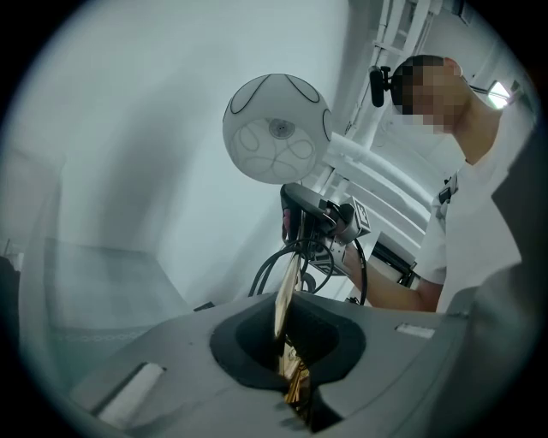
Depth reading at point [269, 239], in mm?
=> 1289 mm
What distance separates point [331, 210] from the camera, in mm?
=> 216 mm
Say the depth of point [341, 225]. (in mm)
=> 212 mm
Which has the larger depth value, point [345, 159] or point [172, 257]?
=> point [345, 159]
